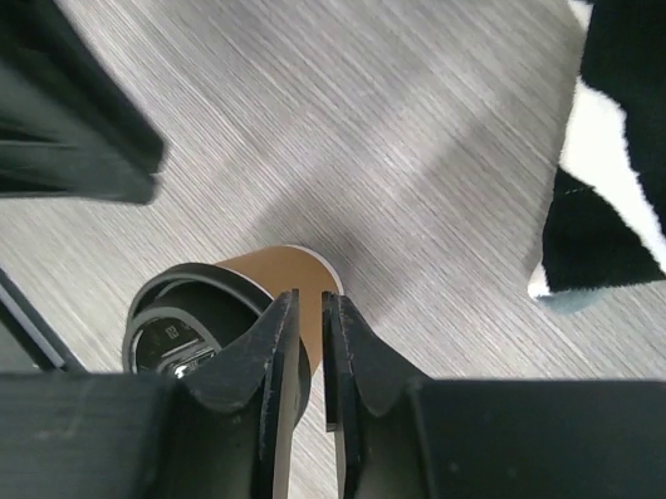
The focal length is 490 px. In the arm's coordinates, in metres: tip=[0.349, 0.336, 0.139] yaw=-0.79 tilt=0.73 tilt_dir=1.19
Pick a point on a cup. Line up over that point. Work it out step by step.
Cup: at (282, 272)
Where the gripper would land: (394, 233)
Gap right in the picture ≈ -0.041 m
Gap up in the picture ≈ -0.012 m
Picture right, in the arm's axes = (cos(yaw), sin(yaw)) = (cos(-0.79), sin(-0.79)) = (0.704, -0.710)
Picture up, in the arm's axes = (-sin(yaw), cos(yaw)) = (0.710, 0.704)
Move = gap right × picture right + gap up × picture up = -0.041 × (0.704, -0.710) + (-0.012) × (0.710, 0.704) = (-0.037, 0.021) m
Target = tip + move = (0.349, 0.336) + (-0.037, 0.021) = (0.312, 0.357) m
Length of the move = √((-0.037)² + 0.021²) = 0.043 m
Already lined up (within 0.02 m)? 0.043 ≥ 0.02, so no
